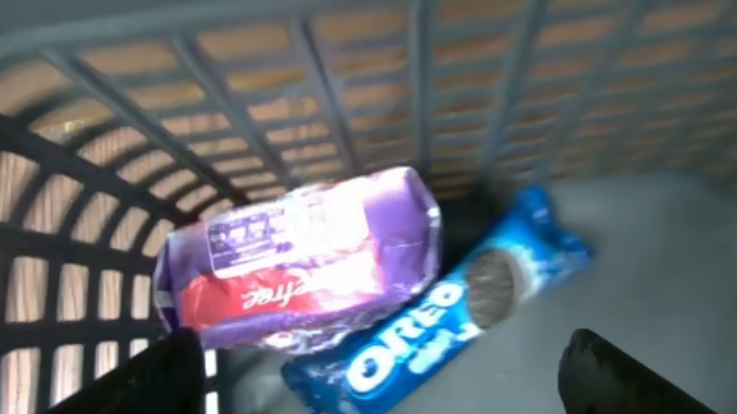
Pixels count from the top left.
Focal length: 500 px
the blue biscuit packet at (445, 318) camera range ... 29.9cm
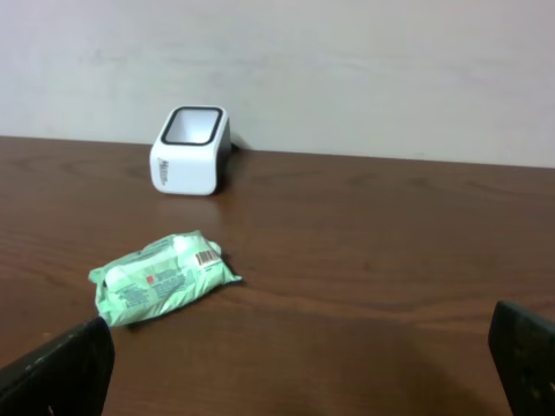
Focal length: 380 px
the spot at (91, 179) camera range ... 55.1cm
